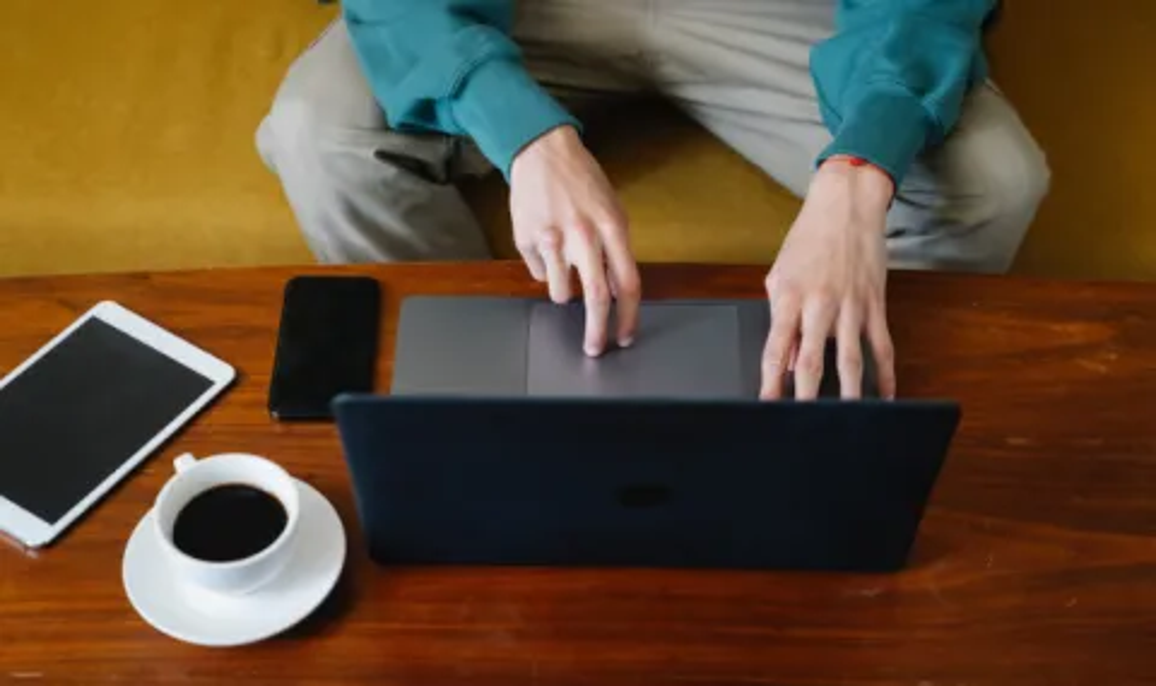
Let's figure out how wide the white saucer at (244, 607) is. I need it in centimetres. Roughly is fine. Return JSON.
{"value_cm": 13}
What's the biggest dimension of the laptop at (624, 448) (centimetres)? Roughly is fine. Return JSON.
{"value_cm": 36}
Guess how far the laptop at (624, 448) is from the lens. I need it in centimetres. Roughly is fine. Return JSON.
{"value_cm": 123}
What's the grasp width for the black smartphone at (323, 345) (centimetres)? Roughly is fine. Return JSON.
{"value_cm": 7}
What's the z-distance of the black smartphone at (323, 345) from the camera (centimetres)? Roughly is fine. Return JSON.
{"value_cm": 146}
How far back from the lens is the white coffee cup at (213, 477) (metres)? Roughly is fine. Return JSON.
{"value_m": 1.29}
